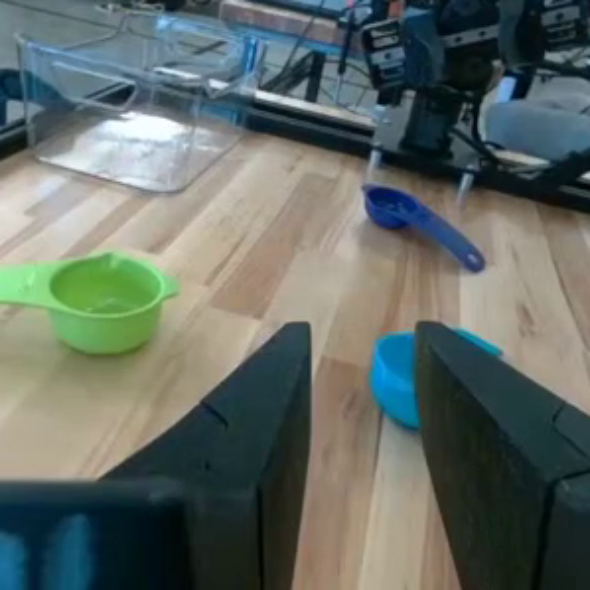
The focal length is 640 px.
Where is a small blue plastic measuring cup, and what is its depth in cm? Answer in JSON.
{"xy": [393, 208], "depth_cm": 57.0}
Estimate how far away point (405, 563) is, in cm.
27.5
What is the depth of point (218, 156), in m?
0.64
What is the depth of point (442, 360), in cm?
8.9
